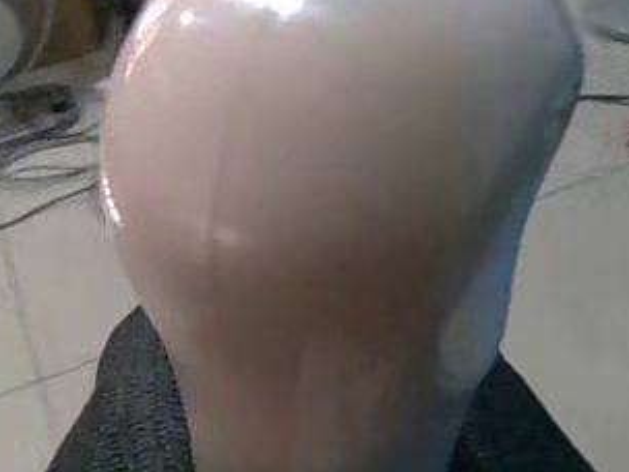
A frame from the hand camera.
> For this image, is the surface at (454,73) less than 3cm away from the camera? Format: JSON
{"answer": false}
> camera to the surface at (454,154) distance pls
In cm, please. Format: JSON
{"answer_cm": 6.9}
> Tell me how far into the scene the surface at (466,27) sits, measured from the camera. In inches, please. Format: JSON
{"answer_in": 2.7}
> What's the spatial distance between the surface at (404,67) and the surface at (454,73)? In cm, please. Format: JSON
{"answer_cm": 0.4}
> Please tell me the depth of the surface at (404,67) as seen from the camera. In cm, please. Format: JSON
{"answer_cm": 6.8}
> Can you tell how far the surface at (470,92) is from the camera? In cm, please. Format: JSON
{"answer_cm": 7.0}
